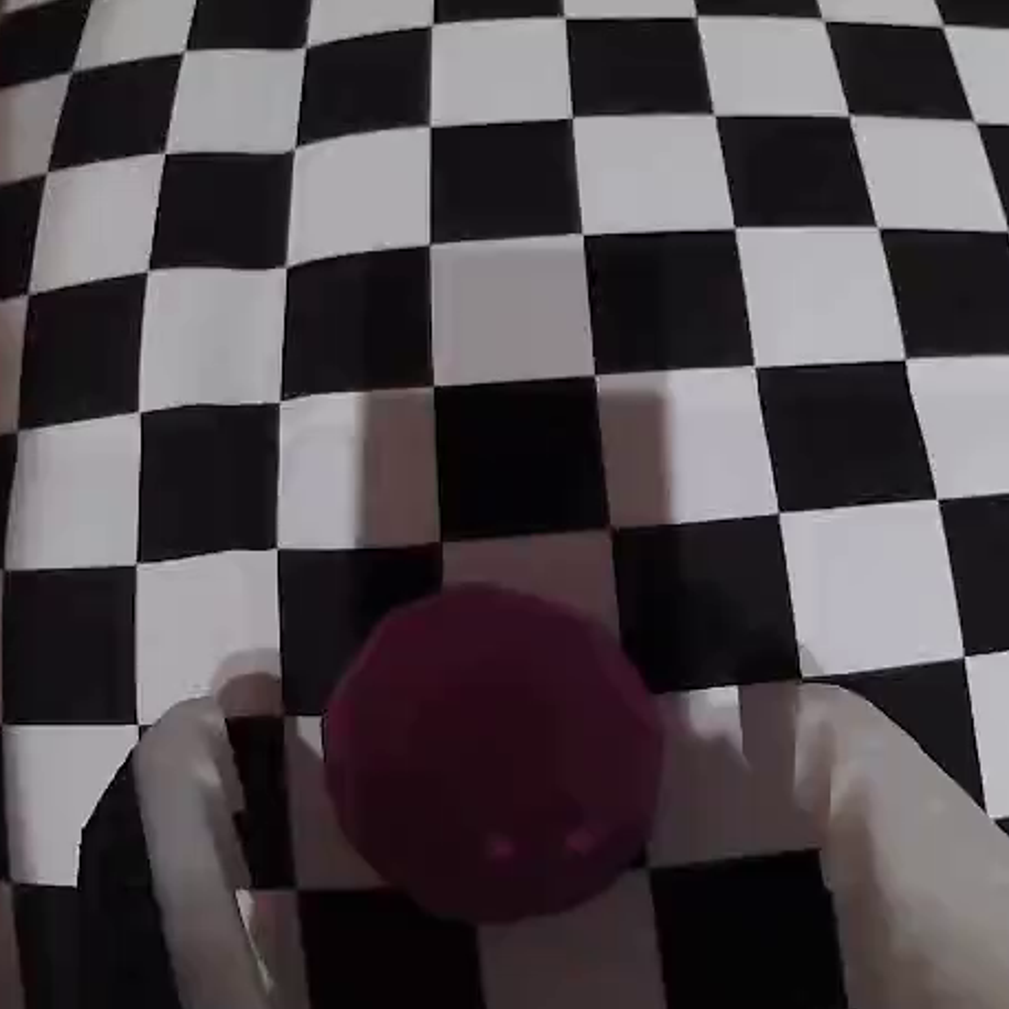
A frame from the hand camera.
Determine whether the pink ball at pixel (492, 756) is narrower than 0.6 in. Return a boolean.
False
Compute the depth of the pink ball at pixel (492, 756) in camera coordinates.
Approx. 0.107 m
